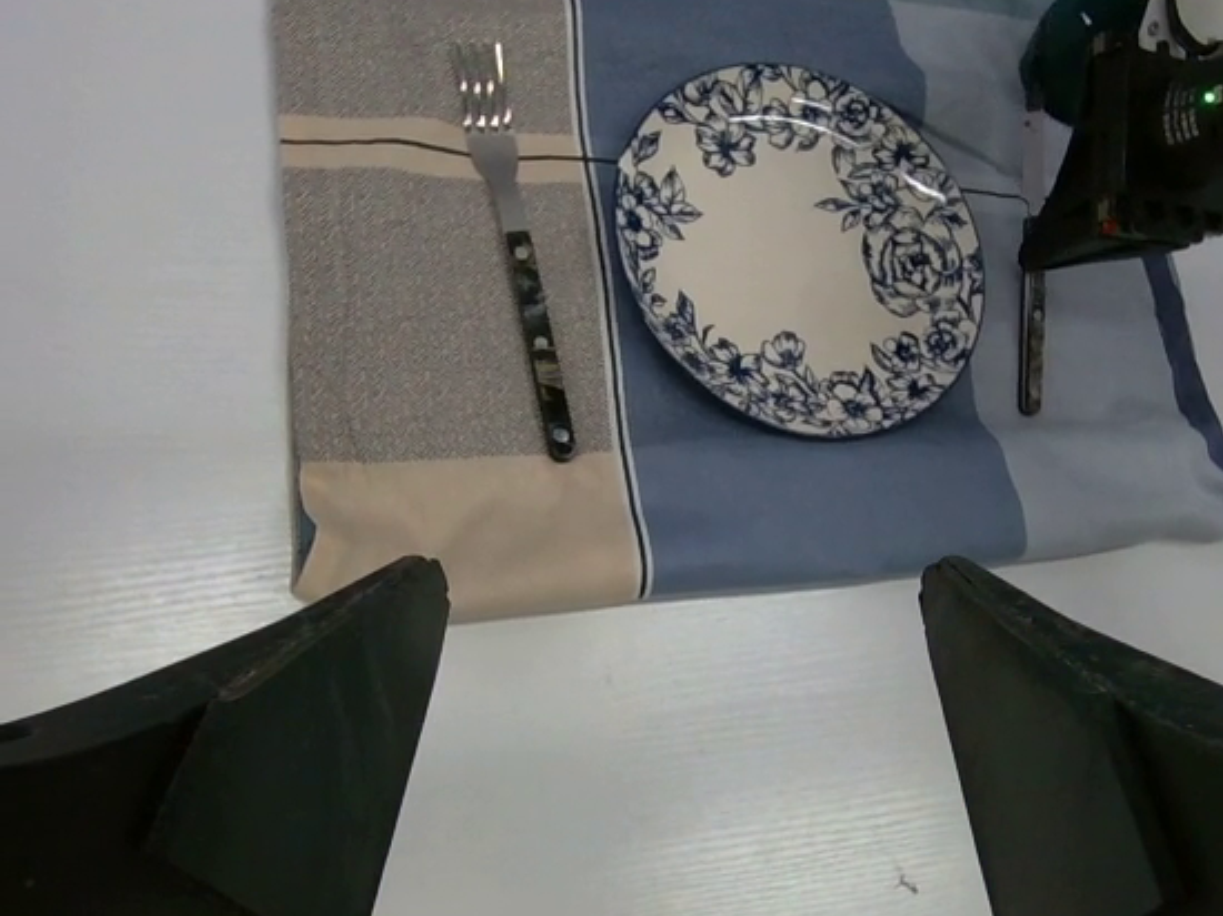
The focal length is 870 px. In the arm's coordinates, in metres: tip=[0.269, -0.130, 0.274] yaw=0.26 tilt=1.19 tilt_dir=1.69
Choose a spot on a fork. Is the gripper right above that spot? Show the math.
Fork: pixel (481, 81)
Going straight down, the gripper lands at: (516, 665)
Error right in the image ≈ -0.035 m
Error up in the image ≈ 0.287 m
Image right, in the arm's axes = (cos(yaw), sin(yaw)) = (cos(0.26), sin(0.26)) = (0.966, 0.257)
Image up, in the arm's axes = (-sin(yaw), cos(yaw)) = (-0.257, 0.966)
Move = error right × image right + error up × image up = -0.035 × (0.966, 0.257) + 0.287 × (-0.257, 0.966) = (-0.108, 0.268) m
New position = tip + move = (0.269, -0.130) + (-0.108, 0.268) = (0.161, 0.138) m
Length of the move = √((-0.108)² + 0.268²) = 0.289 m
Lined up (within 0.02 m)? 0.289 ≥ 0.02, so no
